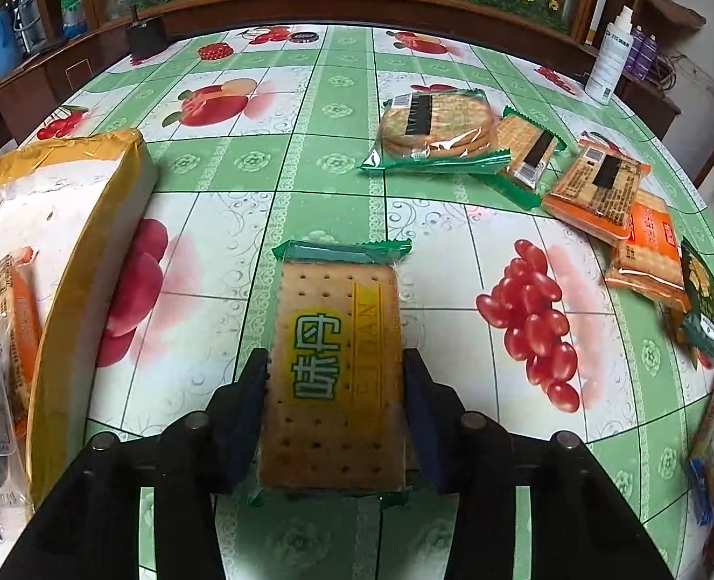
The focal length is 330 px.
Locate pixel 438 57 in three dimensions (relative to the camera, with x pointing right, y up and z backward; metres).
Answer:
(0.102, 0.270, -0.312)

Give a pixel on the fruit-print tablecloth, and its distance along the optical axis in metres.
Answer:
(329, 171), 0.184 metres

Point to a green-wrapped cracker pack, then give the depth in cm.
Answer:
(335,376), 10.7 cm

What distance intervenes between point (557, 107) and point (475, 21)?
859 millimetres

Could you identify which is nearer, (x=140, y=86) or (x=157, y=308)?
(x=157, y=308)

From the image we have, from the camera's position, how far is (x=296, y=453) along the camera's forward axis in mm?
93

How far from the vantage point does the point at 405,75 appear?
0.889ft

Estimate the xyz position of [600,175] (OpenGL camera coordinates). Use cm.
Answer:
(17.0, 7.5, -17.4)

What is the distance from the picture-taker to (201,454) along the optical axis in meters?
0.066

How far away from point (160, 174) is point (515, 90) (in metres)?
0.357

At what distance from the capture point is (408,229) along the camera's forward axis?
6.52 inches

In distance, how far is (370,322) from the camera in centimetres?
12.0

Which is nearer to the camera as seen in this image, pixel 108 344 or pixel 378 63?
pixel 108 344

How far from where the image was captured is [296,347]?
0.111 m

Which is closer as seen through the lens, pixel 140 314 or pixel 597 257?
pixel 140 314

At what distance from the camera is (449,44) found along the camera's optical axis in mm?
348

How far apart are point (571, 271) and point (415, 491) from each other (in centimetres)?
14.3

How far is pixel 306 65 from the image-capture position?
27.0 cm

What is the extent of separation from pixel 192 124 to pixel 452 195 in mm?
197

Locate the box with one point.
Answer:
[82, 219]
